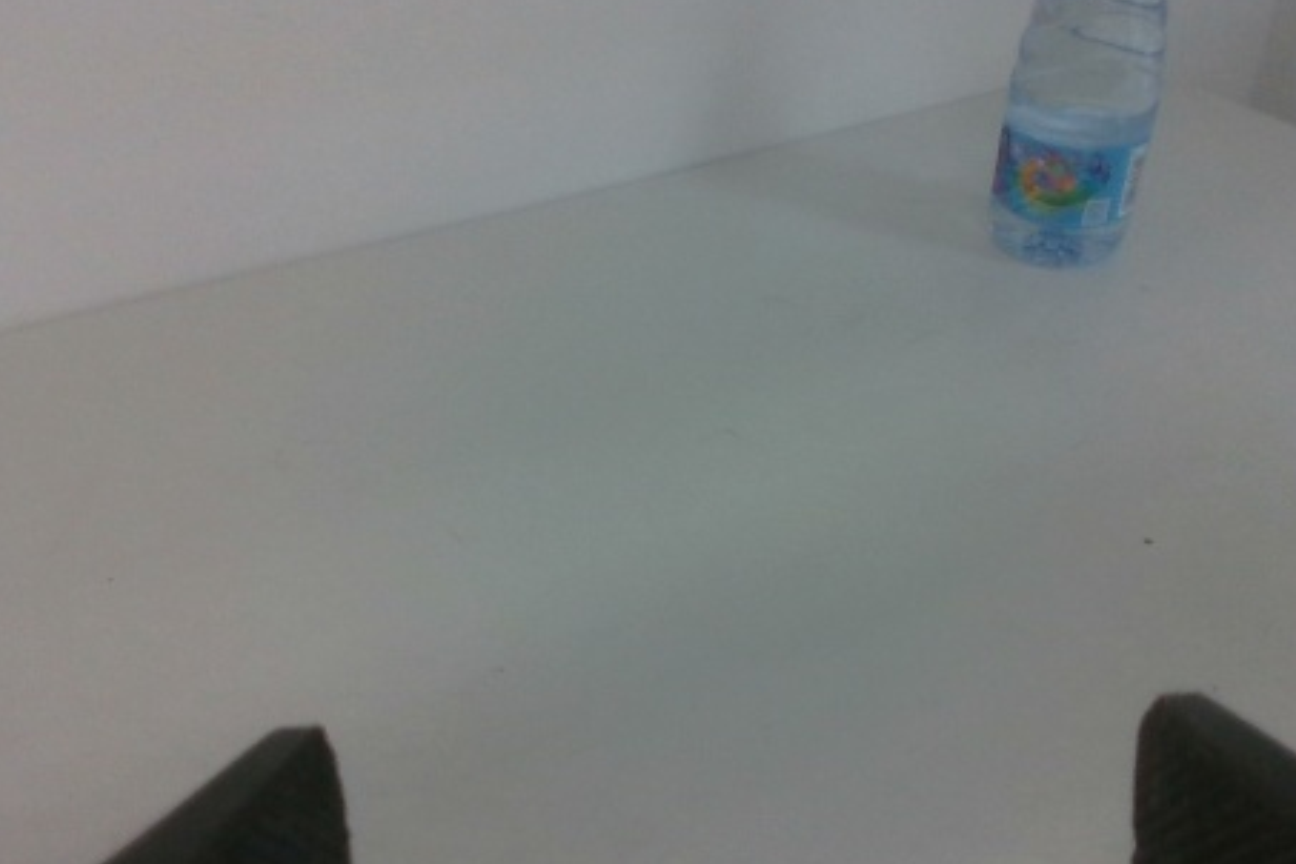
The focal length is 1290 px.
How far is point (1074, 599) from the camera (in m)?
0.43
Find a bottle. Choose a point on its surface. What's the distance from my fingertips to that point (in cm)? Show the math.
Where the fingertips would meet: pixel (753, 809), depth: about 11.9 cm
Bottle: pixel (1074, 133), depth: about 56.9 cm
Ahead = object depth - fingertip depth = 56.9 - 11.9 = 45.0 cm
Right of the fingertips: about 15.5 cm
Down from the fingertips: about -18.0 cm
Distance = sqrt(ahead^2 + right^2 + down^2) = sqrt(45.0^2 + 15.5^2 + (-18.0)^2) = 50.9 cm
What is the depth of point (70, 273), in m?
0.56
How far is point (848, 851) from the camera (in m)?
0.34
